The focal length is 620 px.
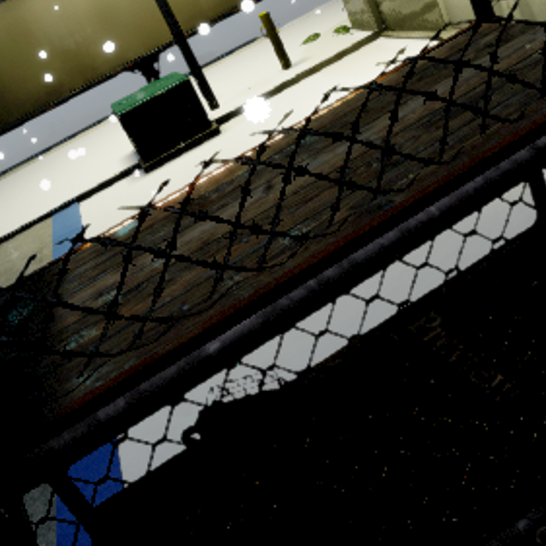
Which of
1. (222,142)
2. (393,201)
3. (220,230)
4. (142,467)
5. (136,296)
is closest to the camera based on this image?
(393,201)

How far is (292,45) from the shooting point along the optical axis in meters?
13.5

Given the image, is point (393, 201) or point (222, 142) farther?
point (222, 142)

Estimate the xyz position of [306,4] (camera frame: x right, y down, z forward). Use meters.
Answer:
(1.08, -8.76, 19.24)

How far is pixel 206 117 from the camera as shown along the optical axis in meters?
10.5

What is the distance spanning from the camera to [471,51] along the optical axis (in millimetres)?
2319

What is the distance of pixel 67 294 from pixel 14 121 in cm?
1403

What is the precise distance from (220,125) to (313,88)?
1.83m

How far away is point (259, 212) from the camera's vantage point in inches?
76.2

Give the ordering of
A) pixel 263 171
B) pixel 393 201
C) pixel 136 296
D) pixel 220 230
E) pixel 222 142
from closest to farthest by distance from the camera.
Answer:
1. pixel 393 201
2. pixel 136 296
3. pixel 220 230
4. pixel 263 171
5. pixel 222 142

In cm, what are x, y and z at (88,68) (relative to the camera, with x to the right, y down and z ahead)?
(-451, -498, 1449)

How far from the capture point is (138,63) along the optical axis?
14809 mm

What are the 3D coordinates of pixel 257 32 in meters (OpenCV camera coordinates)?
(-0.49, -7.65, 18.79)

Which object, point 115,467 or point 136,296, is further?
point 115,467

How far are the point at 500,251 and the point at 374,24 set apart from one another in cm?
957

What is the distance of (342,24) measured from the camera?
13.1m

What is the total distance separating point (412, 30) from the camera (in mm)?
10636

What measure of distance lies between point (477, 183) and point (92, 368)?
1037mm

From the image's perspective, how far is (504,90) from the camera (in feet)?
6.24

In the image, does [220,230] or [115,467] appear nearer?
[220,230]

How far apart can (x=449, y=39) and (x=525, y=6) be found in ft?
21.6

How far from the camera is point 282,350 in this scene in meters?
4.92

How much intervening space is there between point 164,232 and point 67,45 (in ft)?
45.5
